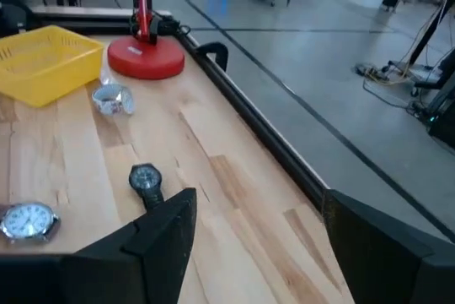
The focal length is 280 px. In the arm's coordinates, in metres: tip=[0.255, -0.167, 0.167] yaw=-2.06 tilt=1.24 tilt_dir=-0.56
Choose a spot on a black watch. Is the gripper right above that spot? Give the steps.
Black watch: at (147, 182)
Spot straight below the gripper: below the image
Offset right in the image ≈ -0.082 m
Offset up in the image ≈ 0.148 m
Image right, in the arm's axes = (cos(yaw), sin(yaw)) = (cos(-2.06), sin(-2.06)) = (-0.470, -0.883)
Image up, in the arm's axes = (-sin(yaw), cos(yaw)) = (0.883, -0.470)
Move = offset right * image right + offset up * image up = -0.082 * (-0.470, -0.883) + 0.148 * (0.883, -0.470) = (0.169, 0.003) m
Target = tip + move = (0.255, -0.167) + (0.169, 0.003) = (0.424, -0.164) m
Distance to move = sqrt(0.169^2 + 0.003^2) = 0.169 m
Lined up (within 0.02 m)? 0.169 >= 0.02, so no
